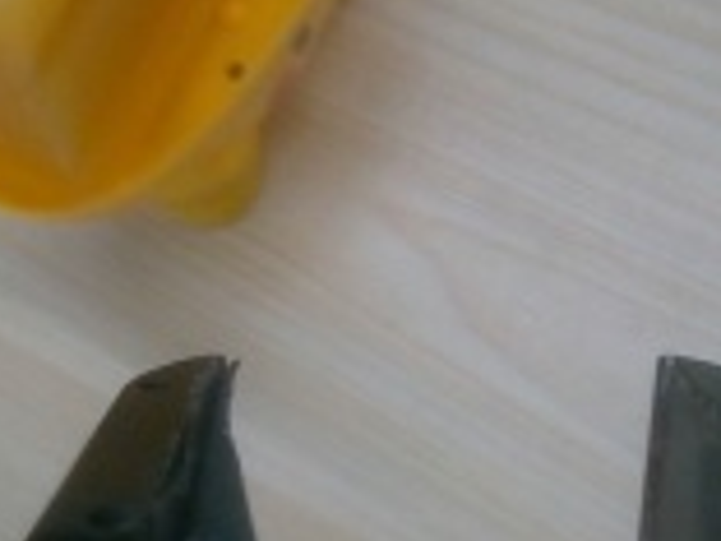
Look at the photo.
Could you check if the surface at 353,53 is closer to the camera than 200 mm? True or false? false
Would you say the surface at 418,298 sits under 500 mm away from the camera? True or false? true
How distant is the surface at 418,298 from the surface at 288,265 in millimeters? ~30 mm
